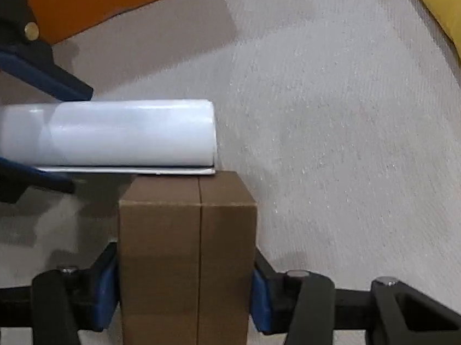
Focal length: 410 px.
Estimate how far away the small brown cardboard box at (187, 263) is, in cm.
11.7
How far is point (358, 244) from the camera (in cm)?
16.5
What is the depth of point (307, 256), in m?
0.167
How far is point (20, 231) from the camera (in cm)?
18.2
